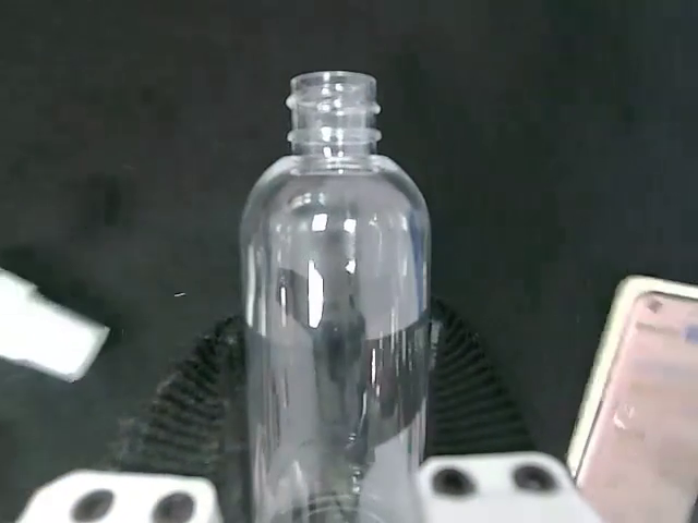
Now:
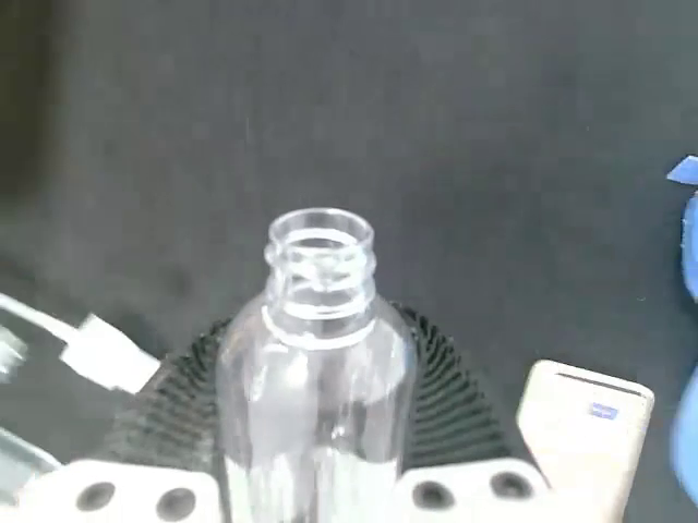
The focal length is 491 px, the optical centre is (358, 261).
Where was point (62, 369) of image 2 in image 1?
out of view
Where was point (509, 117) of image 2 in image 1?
out of view
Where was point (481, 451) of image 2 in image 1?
on the gripper
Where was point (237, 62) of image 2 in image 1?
out of view
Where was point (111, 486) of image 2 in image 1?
on the gripper
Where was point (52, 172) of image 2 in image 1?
out of view
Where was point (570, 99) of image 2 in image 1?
out of view
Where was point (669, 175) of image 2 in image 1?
out of view
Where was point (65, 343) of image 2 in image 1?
out of view
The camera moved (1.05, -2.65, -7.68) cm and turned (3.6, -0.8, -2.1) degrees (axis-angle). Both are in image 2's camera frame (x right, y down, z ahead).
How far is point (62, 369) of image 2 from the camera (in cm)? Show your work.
Same point in image 1: out of view, so can't triangulate
Depth ≈ 22.6 cm
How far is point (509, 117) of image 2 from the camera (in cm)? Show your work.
Same point in image 1: out of view, so can't triangulate
Depth ≈ 26.0 cm
